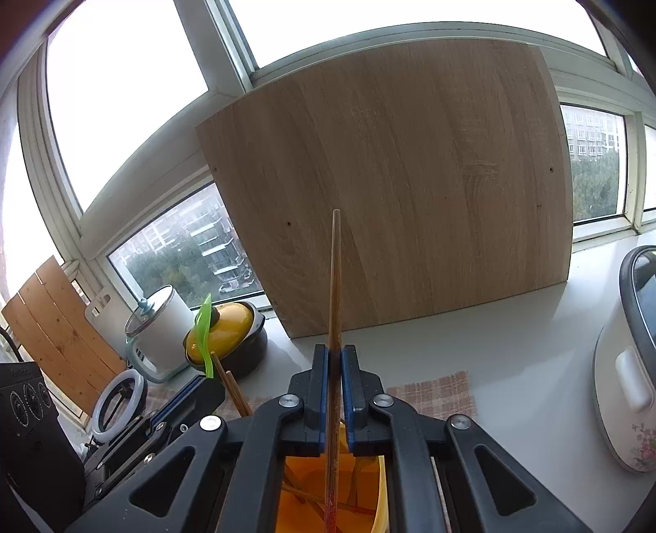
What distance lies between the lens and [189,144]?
1.078 feet

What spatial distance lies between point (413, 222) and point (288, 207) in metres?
0.175

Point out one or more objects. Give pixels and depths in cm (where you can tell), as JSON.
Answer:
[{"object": "green spoon", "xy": [204, 328], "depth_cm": 15.1}, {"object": "white rice cooker", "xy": [627, 369]}, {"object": "wooden chopstick", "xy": [335, 271]}]

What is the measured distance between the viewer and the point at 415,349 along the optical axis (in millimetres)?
356

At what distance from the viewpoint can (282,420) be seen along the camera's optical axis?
70 mm

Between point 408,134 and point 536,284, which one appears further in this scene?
point 536,284

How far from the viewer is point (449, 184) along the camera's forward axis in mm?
288

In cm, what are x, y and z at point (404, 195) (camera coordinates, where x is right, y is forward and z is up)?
(9.7, 30.8, 11.8)

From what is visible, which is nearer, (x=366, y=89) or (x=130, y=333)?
(x=366, y=89)

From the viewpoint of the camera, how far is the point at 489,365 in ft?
0.925

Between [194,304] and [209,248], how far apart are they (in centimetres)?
21.7

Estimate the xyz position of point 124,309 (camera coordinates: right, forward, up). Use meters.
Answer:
(-0.692, 0.638, -0.083)

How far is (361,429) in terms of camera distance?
70mm

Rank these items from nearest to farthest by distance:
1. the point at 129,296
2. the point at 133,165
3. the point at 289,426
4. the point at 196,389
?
the point at 289,426 → the point at 196,389 → the point at 133,165 → the point at 129,296

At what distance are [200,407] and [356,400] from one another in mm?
99

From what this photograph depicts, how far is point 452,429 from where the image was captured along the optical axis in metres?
0.061

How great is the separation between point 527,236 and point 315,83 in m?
0.373

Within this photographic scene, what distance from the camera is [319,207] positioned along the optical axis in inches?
13.21
